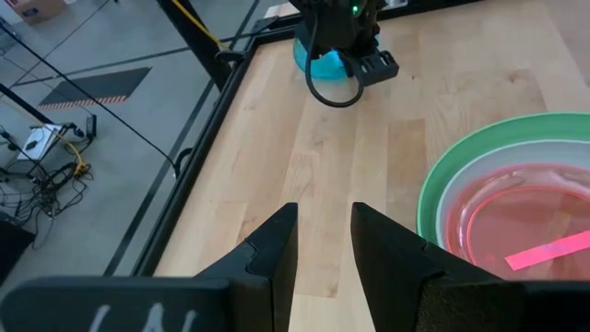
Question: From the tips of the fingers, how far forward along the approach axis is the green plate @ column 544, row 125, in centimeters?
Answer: Roughly 21.4 centimeters.

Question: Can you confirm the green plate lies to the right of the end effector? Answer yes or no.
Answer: Yes.

